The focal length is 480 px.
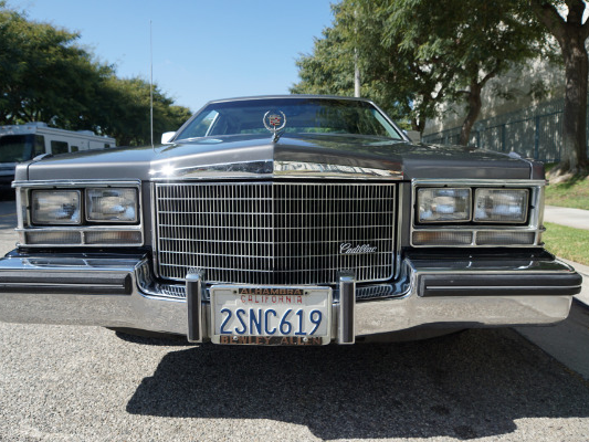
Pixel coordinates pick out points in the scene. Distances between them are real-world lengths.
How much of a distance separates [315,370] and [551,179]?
10.6 meters

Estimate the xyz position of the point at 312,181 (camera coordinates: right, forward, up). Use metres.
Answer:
(0.08, 2.05, 0.17)

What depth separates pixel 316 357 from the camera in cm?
272

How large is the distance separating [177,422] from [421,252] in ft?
4.37

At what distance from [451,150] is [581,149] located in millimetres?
10023

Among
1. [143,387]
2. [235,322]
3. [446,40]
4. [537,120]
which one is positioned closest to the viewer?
[235,322]

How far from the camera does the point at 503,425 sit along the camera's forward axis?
6.75 feet

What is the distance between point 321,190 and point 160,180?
727 millimetres

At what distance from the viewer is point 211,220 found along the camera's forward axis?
2.14m

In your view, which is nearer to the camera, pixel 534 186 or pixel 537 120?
pixel 534 186

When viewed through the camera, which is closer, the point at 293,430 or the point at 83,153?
the point at 293,430

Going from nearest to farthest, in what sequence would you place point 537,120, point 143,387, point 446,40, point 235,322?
point 235,322
point 143,387
point 446,40
point 537,120

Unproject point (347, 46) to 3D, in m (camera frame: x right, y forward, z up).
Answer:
(1.70, 15.36, 5.59)

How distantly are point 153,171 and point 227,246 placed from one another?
1.59 ft

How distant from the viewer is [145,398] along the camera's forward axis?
228cm

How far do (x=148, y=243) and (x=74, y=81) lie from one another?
21.9 metres

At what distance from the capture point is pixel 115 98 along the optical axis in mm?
27284

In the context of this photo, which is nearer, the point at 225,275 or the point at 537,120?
the point at 225,275

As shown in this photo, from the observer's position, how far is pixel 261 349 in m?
2.84

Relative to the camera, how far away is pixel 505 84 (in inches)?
795

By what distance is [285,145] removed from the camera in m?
2.03

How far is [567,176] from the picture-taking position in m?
10.8

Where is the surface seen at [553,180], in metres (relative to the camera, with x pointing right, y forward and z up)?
(5.95, 11.07, 0.93)
